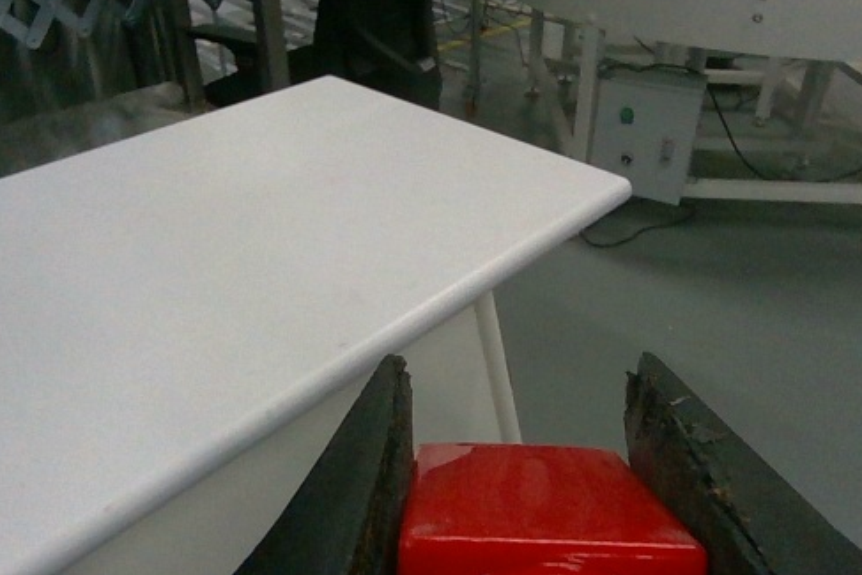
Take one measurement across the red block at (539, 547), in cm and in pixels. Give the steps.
Physical span ~ 3.3 cm
Edges: (399, 547), (701, 547)
Apparent span = 701 - 399 = 302 px
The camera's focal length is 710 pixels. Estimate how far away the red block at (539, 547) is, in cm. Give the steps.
Depth = focal length * physical span / apparent span = 710 * 3.3 / 302 = 7.8 cm
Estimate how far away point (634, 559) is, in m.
0.073
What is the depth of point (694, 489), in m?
0.079
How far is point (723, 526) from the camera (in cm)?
7.3
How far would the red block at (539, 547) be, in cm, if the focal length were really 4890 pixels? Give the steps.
Depth = focal length * physical span / apparent span = 4890 * 3.3 / 302 = 53.4 cm
